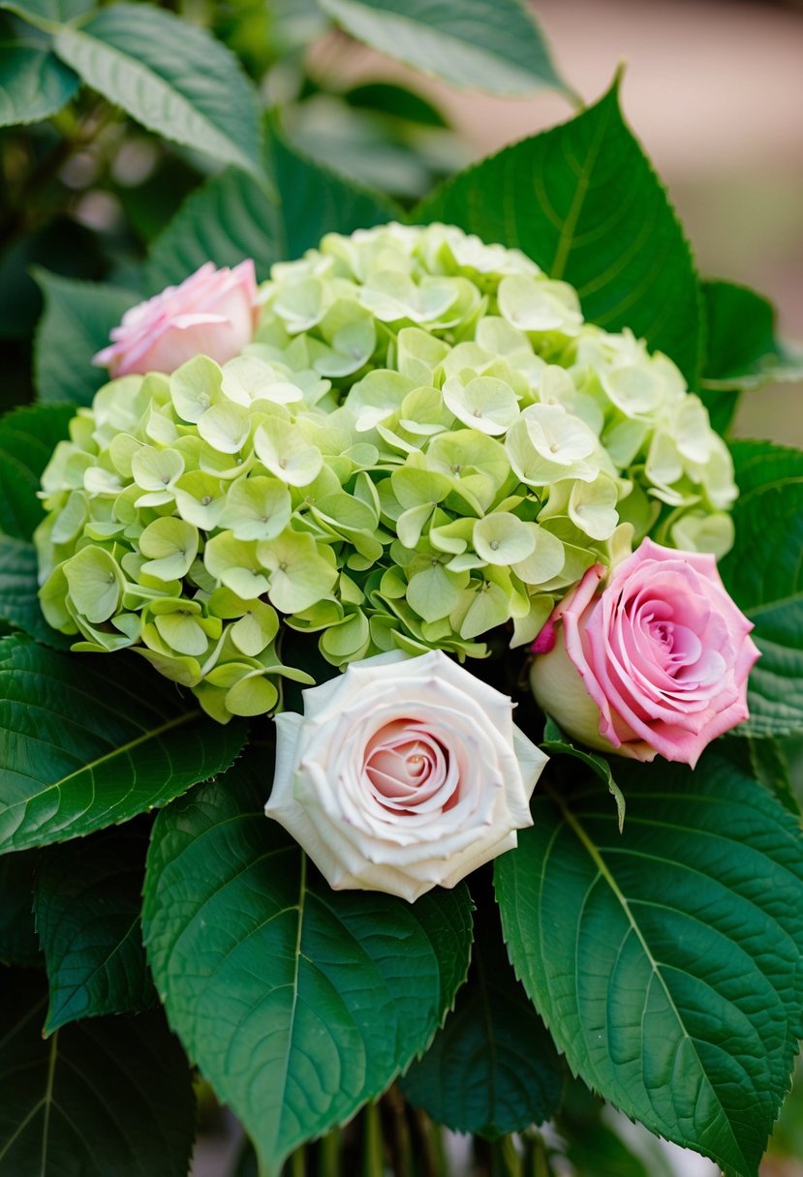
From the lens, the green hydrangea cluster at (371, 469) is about 0.407 m away.
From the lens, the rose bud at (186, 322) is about 0.444 m away.
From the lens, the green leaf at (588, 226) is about 0.520 m away.
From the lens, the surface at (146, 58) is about 0.530 m away.
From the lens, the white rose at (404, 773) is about 0.391 m away.
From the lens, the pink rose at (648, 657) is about 0.408 m away.
